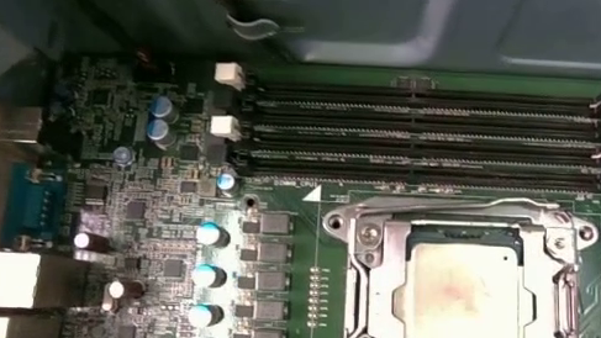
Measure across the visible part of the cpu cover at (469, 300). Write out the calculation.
True span ≈ 8.2 cm
Opposite edges: (345, 299), (576, 302)
Span in pixels = sqrt((576 - 345)^2 + (302 - 299)^2) = 231 px
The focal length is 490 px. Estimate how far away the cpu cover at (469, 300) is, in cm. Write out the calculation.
Distance from the camera = focal length * true span / span in pixels = 490 * 8.2 / 231 = 17.4 cm
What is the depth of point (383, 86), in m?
0.189
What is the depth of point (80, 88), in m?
0.189
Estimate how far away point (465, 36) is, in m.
0.172
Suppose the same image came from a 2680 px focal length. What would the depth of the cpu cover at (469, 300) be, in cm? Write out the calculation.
Distance from the camera = focal length * true span / span in pixels = 2680 * 8.2 / 231 = 95.1 cm
